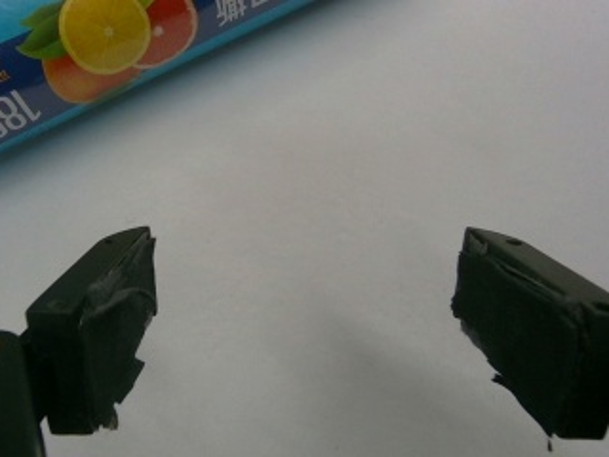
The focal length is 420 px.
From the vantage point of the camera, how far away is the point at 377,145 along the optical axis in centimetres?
17.9

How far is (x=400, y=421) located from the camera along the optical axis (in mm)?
127

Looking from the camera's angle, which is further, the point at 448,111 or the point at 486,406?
the point at 448,111

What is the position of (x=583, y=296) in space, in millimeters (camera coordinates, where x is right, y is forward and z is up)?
(44, 69, -11)

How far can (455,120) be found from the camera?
0.622ft

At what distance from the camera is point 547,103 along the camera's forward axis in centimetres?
19.8

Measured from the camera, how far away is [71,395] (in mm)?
62

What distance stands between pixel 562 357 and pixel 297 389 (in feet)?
0.261

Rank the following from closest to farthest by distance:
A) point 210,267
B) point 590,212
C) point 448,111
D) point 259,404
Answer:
point 259,404 < point 210,267 < point 590,212 < point 448,111

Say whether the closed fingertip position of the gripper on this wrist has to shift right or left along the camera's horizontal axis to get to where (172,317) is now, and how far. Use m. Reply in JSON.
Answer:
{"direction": "left", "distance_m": 0.044}

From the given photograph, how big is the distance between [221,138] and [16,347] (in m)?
0.132

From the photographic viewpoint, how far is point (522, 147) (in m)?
0.184

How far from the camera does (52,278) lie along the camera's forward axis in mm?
140

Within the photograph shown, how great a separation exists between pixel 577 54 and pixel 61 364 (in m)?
0.258

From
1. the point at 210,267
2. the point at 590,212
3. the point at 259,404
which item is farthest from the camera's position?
the point at 590,212

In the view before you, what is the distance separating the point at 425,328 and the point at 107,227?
0.395 feet

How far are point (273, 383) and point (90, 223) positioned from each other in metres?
0.091

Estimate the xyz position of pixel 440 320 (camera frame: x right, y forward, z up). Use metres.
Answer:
(0.045, 0.143, -0.031)

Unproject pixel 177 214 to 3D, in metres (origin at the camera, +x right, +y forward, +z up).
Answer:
(-0.049, 0.157, 0.006)

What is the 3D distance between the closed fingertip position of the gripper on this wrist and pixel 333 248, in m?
0.043

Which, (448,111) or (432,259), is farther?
(448,111)

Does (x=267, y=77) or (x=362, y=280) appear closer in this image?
(x=362, y=280)

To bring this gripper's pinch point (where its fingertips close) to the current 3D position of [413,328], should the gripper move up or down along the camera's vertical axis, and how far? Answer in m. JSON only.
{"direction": "down", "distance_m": 0.027}

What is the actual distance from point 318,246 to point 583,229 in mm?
101

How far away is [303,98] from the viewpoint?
19.1 centimetres

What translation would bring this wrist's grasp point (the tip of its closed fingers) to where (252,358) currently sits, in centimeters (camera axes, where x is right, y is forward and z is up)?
(-1.6, 2.0, -3.6)

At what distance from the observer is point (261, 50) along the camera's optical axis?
0.675ft
